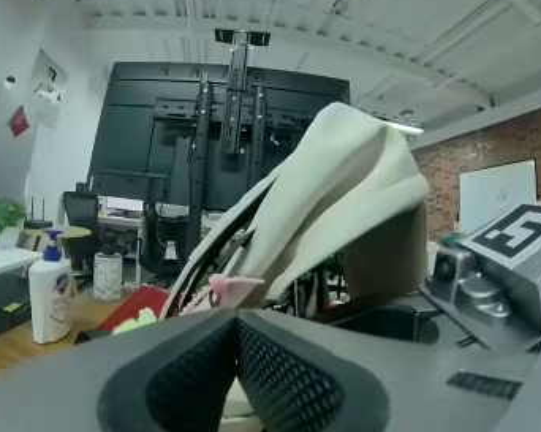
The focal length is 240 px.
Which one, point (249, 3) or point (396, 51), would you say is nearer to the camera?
point (249, 3)

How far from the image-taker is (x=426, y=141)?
486.4 cm

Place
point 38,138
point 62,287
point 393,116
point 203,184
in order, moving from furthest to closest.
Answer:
1. point 393,116
2. point 38,138
3. point 203,184
4. point 62,287

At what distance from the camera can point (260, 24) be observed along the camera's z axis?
89.96 inches

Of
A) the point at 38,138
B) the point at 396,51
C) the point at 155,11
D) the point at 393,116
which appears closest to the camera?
the point at 38,138

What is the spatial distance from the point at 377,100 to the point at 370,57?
5.137 feet

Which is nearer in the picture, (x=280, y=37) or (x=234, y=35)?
(x=234, y=35)

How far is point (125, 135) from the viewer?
98.2 centimetres

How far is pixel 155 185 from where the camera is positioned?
98.8 cm

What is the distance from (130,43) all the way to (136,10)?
0.673 m

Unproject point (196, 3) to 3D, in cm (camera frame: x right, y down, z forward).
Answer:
(-72.7, -228.0, 191.1)

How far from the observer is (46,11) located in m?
1.122

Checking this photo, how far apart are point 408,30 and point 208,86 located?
2.849 metres

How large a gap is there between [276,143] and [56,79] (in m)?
2.408

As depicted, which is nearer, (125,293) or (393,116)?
(125,293)

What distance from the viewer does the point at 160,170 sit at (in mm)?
997

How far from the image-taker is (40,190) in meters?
1.695

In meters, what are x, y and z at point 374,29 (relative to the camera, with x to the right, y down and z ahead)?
(1.304, -2.151, 2.275)

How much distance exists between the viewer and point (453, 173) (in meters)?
4.282

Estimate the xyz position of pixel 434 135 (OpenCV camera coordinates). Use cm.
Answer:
(362.4, -166.1, 463.4)

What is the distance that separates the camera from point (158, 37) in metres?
2.356

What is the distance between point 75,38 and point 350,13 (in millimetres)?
3078

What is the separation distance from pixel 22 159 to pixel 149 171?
3.639ft
